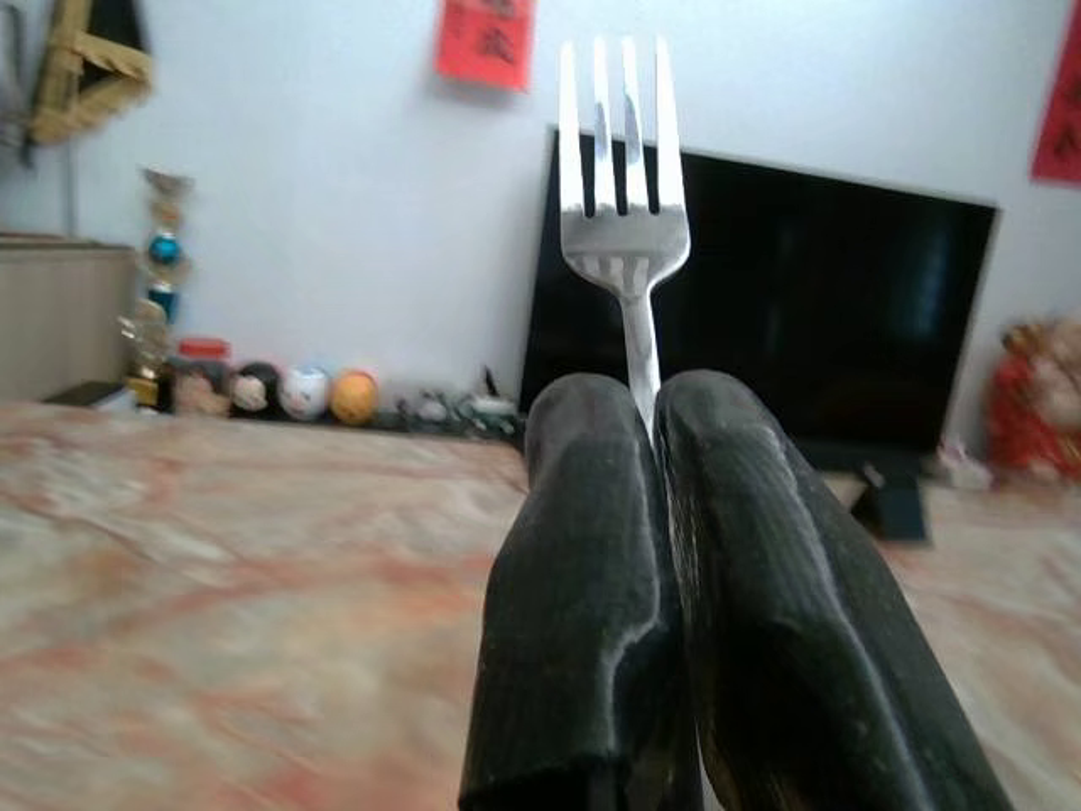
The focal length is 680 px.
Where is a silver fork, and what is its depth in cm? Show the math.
Location: (629, 252)
Endpoints: (561, 238), (688, 234)
Size in the image = sqrt((688 - 561)^2 + (238 - 234)^2) = 127 px
Actual size: about 2.3 cm
Depth = focal length * actual size / size in the image = 680 * 2.3 / 127 = 12.3 cm
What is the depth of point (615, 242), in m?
0.12
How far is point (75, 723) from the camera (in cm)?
35.1
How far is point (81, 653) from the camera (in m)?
0.41
